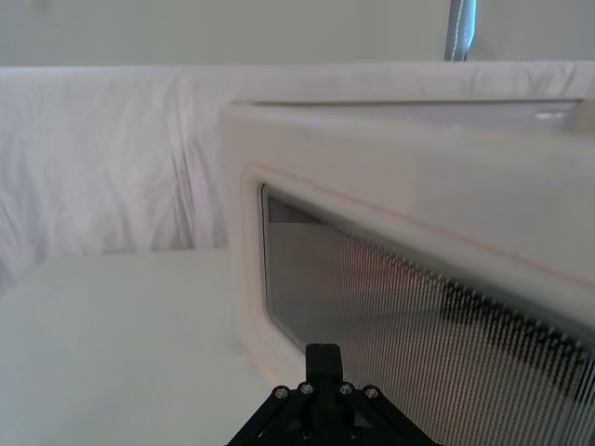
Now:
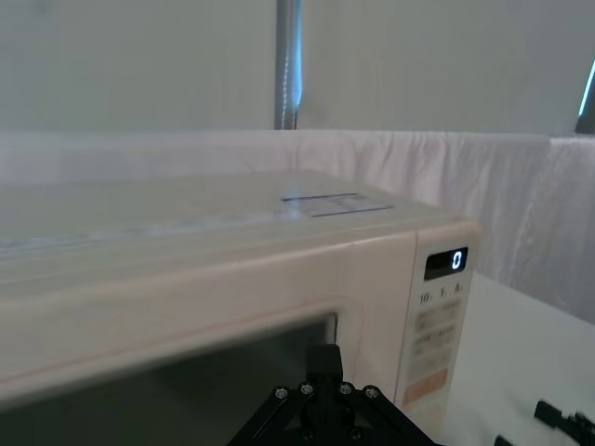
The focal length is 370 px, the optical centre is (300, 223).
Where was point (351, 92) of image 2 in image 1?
[528, 30]
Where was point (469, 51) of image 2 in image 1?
out of view
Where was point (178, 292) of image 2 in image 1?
[419, 114]
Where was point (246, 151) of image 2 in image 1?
[426, 79]
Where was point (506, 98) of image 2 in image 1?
out of view
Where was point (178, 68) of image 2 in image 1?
[363, 17]
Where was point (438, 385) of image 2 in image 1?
out of view
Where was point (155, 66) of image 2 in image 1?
[344, 17]
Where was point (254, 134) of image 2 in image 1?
[433, 64]
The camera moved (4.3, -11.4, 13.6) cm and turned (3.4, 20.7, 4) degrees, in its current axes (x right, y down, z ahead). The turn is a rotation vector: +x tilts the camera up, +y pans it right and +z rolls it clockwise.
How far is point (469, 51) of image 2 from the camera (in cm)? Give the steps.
Match in image 1: out of view, so can't triangulate
Depth ≈ 105.6 cm
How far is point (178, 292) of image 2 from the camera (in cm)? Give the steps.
Match in image 1: (419, 114)
Lens distortion: small
With the camera's turn undone = (419, 114) rotated by (-3.4, -20.7, -4) degrees = (274, 139)
Shift in y = 139 − 292 = -153 px
Pixels from centre = 139 − 223 = -84 px
Depth = (focal length × move down − pixels from centre × move ahead) / shift = (370 × (-11.4) − (-84) × 13.6) / (-153) = (-4218 − (-1142.4)) / (-153) = -3075.6 / (-153) = 20.1 cm
